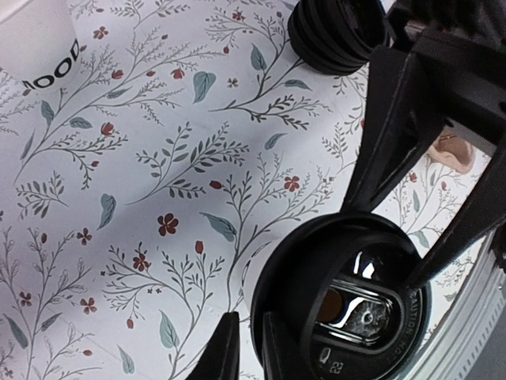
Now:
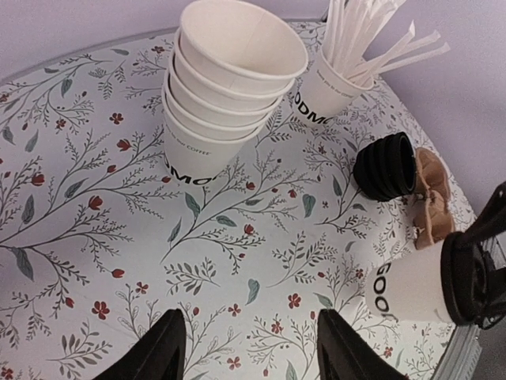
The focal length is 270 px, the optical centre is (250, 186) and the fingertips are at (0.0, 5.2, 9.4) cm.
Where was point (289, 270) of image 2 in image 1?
[161, 179]
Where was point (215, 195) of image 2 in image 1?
[72, 95]
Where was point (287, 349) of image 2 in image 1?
[158, 294]
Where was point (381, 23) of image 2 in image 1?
out of view
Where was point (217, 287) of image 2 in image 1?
[64, 207]
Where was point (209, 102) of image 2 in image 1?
out of view
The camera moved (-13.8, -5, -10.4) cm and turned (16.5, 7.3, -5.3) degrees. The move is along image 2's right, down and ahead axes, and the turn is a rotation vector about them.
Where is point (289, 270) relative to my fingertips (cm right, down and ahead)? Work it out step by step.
Same point in image 1: (161, 179)
Lens distortion: small
Corrected for the turn = (161, 179) rotated by (-16.5, -7.3, 5.3) degrees = (115, 249)
Shift in x = 115 − 289 = -174 px
Pixels from centre = 115 − 250 = -135 px
Depth = (focal length × move right − pixels from centre × move ahead) ÷ shift = (270 × (-13.8) − (-135) × (-10.4)) ÷ (-174) = (-3726 − 1404) ÷ (-174) = -5130 ÷ (-174) = 29.5 cm
Right of the camera ≈ 4.4 cm
Down from the camera ≈ 9.5 cm
Offset = (right, down, depth) − fingertips = (4.4, 9.5, 29.5) − (0.0, 5.2, 9.4) = (4.4, 4.3, 20.1) cm
Is that point where the fingertips would close? no
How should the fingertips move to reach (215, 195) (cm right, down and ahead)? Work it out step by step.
Same point in image 1: (72, 95)
Lens distortion: too large to triangulate
Depth by eye ≈ 29.4 cm
Right of the camera = (x − centre x) × depth ÷ focal length = (215 − 250) × 29.4 ÷ 270 = -3.8 cm
Down from the camera = (y − centre y) × depth ÷ focal length = (195 − 186) × 29.4 ÷ 270 = 1.0 cm
Offset = (right, down, depth) − fingertips = (-3.8, 1.0, 29.4) − (0.0, 5.2, 9.4) = (-3.8, -4.2, 20.0) cm
Is that point where the fingertips would close? no
